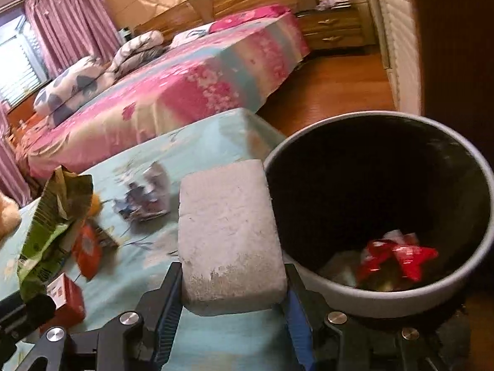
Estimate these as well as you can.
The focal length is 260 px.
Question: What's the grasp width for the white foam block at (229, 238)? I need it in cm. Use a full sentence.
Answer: The real width of the white foam block at (229, 238) is roughly 4.4 centimeters.

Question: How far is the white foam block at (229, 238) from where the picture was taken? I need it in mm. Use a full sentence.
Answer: From the lens, the white foam block at (229, 238) is about 111 millimeters away.

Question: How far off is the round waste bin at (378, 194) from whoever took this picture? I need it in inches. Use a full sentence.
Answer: Measured from the camera, the round waste bin at (378, 194) is 9.4 inches away.

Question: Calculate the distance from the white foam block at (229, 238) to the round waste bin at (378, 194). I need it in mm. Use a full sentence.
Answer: The vector from the white foam block at (229, 238) to the round waste bin at (378, 194) has a length of 202 millimeters.

